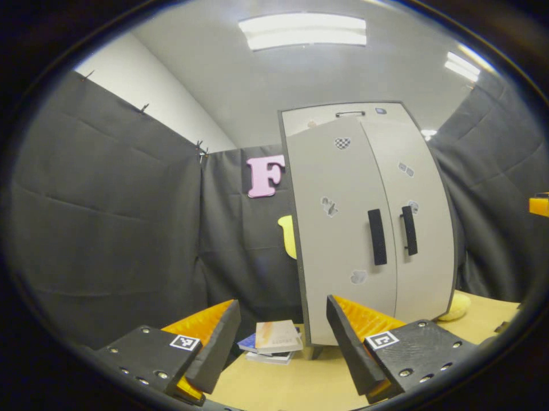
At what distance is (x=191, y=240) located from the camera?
100.7cm

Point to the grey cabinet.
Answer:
[368,228]

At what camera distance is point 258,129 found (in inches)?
111.03

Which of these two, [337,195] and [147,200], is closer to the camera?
[337,195]

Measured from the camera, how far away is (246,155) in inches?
52.16

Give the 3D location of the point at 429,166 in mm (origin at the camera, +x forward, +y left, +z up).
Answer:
(435, -515, 150)

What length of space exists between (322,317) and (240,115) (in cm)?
286.1

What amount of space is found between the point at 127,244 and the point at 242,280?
666mm

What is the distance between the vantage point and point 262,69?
1.55m

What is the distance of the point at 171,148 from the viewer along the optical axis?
3.380 feet

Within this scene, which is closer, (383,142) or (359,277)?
(359,277)

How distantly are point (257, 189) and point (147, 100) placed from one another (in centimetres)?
143.4

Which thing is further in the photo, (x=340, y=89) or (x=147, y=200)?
(x=340, y=89)

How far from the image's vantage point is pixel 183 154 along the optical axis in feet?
3.74

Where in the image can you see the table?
(283, 383)

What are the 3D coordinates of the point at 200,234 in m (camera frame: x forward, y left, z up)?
(1.071, 0.467, -0.209)

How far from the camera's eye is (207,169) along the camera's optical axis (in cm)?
124.1

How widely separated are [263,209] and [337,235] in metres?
0.72

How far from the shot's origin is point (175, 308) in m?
0.68
